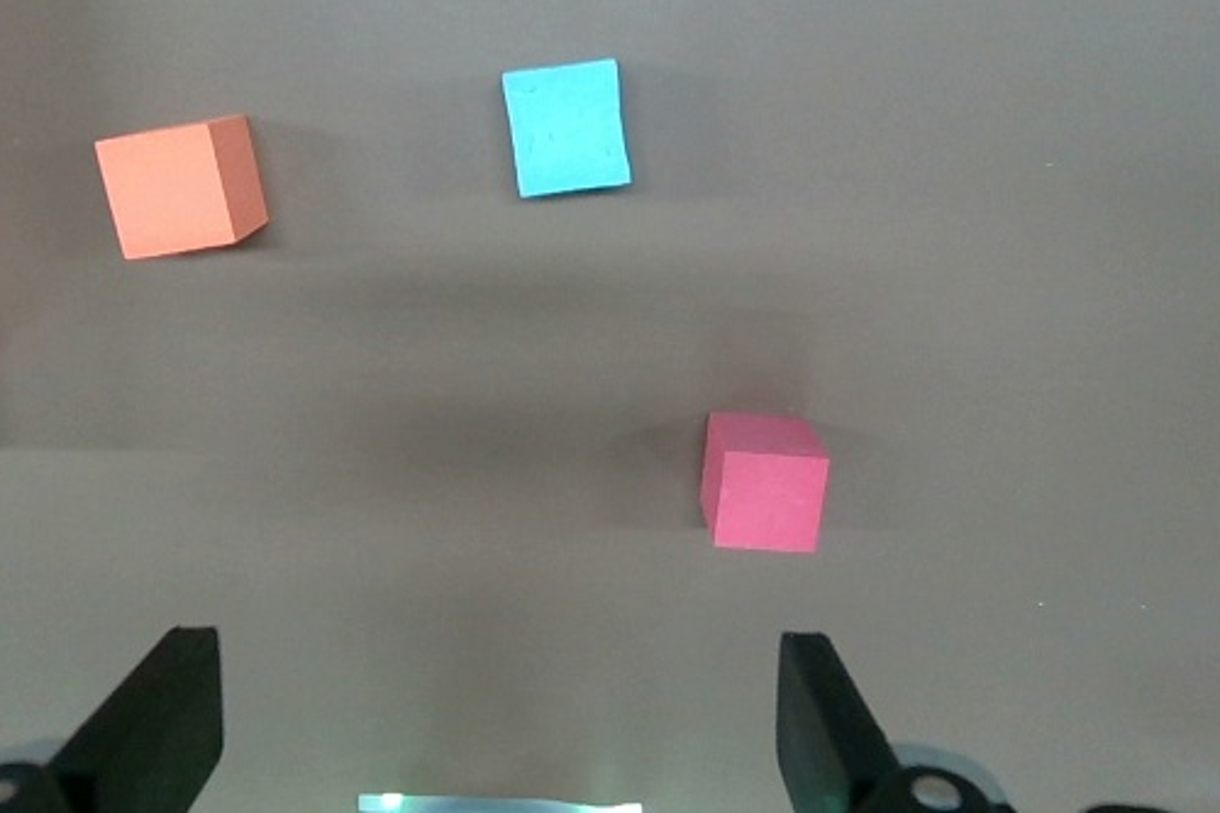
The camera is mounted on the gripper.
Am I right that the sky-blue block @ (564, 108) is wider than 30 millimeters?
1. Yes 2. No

1.

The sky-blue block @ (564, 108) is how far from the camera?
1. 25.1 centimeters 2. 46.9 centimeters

2.

